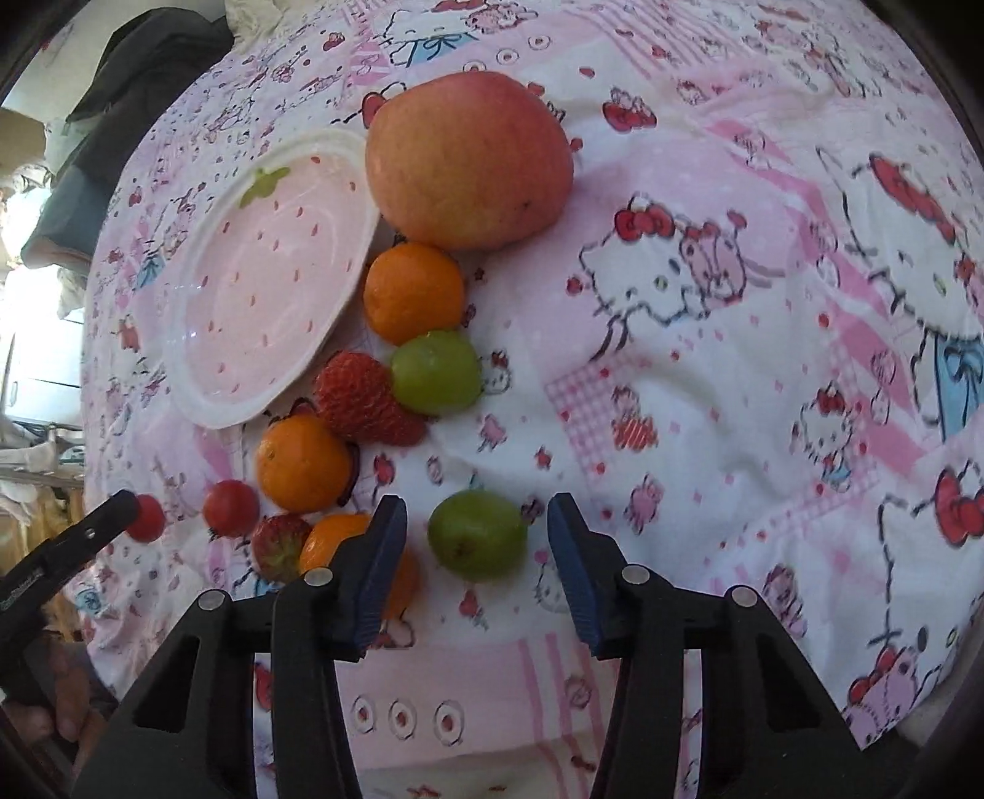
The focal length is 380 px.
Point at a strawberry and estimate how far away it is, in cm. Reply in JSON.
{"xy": [357, 403], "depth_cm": 13.8}
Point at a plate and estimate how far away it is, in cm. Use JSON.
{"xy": [271, 270], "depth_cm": 20.8}
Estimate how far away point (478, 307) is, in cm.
14.6
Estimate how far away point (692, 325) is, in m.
0.106
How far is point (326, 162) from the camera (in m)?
0.190
